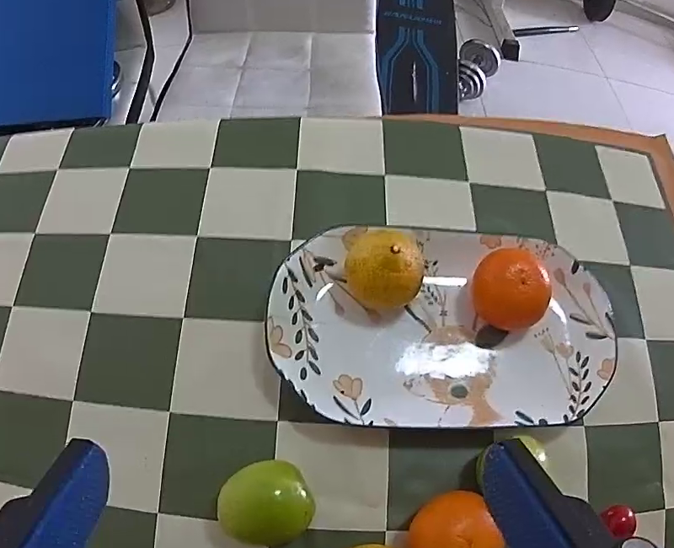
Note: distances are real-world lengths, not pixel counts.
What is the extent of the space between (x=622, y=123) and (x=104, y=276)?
1.82 m

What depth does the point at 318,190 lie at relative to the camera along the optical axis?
0.45 meters

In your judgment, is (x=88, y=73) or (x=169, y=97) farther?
(x=169, y=97)

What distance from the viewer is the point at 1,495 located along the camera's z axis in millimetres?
305

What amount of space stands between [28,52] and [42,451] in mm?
805

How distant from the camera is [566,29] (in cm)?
186.4

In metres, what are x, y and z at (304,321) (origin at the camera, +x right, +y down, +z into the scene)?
(-0.024, 0.035, 0.380)

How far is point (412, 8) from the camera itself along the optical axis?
150.5 centimetres

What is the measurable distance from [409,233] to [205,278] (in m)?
0.17

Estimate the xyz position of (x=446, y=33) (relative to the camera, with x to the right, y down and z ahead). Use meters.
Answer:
(0.352, -0.752, 1.471)

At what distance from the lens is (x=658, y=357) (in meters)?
0.39

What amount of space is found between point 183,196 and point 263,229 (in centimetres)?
8.2

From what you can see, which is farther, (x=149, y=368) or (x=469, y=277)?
(x=469, y=277)

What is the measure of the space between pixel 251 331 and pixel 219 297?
1.55 inches

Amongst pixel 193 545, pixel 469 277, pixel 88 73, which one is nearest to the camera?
pixel 193 545

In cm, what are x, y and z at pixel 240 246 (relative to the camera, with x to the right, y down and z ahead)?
(-7.9, -2.3, 42.0)

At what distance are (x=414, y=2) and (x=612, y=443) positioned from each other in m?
1.55

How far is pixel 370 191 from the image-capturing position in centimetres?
45.4

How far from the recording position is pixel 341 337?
1.244ft

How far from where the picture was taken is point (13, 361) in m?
0.36

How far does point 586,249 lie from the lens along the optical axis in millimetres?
442

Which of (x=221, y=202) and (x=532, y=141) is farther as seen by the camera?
(x=532, y=141)

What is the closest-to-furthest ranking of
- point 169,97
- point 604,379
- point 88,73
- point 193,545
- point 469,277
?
point 193,545
point 604,379
point 469,277
point 88,73
point 169,97
